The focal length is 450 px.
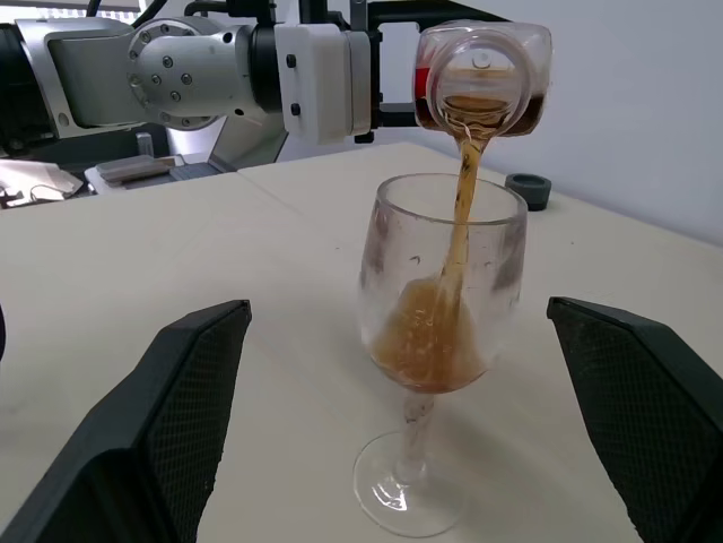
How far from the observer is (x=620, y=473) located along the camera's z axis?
0.08 meters

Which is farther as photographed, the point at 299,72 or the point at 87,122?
the point at 87,122

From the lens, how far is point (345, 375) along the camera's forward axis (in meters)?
0.33

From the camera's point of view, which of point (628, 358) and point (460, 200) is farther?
point (460, 200)

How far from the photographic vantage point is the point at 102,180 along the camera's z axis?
1.01 m

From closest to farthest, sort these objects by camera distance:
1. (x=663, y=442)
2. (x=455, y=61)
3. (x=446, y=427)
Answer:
(x=663, y=442) → (x=455, y=61) → (x=446, y=427)

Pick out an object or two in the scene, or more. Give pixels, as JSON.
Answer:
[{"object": "glass", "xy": [441, 295]}]

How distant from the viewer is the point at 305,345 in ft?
1.18

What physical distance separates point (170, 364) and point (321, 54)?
0.513 feet

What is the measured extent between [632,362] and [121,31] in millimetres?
273

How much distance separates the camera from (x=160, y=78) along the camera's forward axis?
23.5cm

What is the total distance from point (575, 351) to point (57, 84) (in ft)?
0.88

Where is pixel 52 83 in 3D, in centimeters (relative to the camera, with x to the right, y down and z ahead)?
(-15.6, -9.7, 22.9)

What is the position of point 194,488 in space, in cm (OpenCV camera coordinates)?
(-2.5, 3.4, 7.0)

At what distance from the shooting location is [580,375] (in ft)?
0.30

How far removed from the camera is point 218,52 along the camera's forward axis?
227 mm

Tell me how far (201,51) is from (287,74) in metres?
0.06

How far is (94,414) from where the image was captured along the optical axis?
61 millimetres
